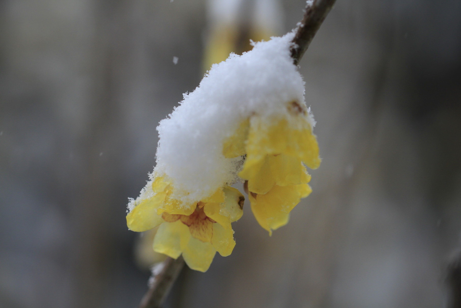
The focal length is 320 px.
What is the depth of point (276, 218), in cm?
6.6
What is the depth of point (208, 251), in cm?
7.1
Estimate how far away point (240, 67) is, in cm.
6.2
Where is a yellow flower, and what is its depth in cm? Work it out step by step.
Location: (275, 161)
Endpoints: (270, 233), (288, 102)
Span in pixels = √((288 - 270)² + (233 - 102)²) = 132 px
Real span ≈ 2.5 cm
Depth = focal length · real span / span in pixels = 320 · 2.5 / 132 = 6.1 cm
